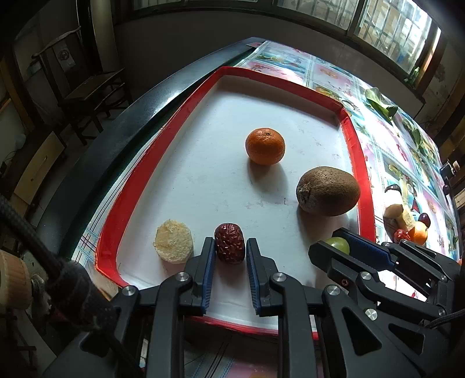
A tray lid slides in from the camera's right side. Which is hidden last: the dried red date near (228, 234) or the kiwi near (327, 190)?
the dried red date
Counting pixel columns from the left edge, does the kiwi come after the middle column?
yes
